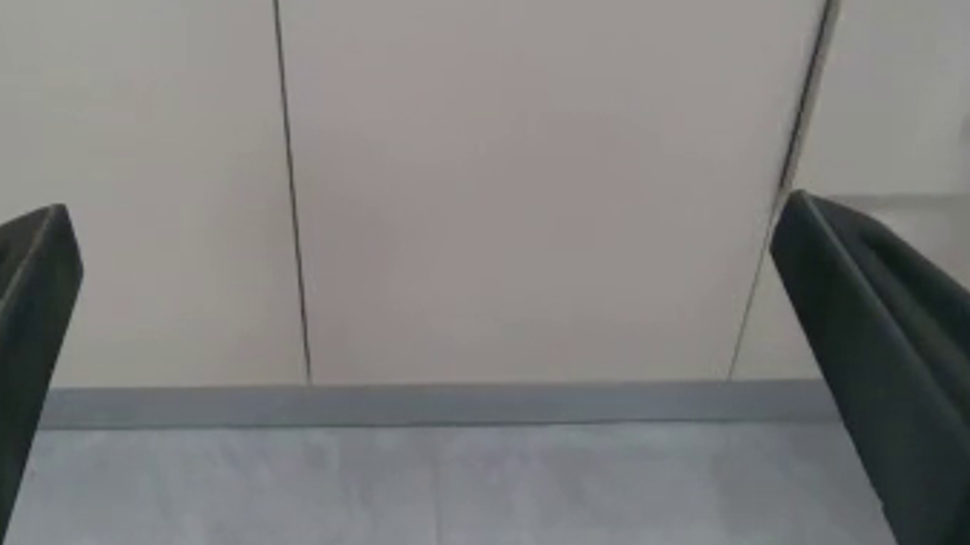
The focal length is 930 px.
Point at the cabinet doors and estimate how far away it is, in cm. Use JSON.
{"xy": [538, 61], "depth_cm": 74.3}
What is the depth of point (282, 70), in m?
0.747
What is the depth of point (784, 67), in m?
0.746
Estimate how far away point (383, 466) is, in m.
1.017
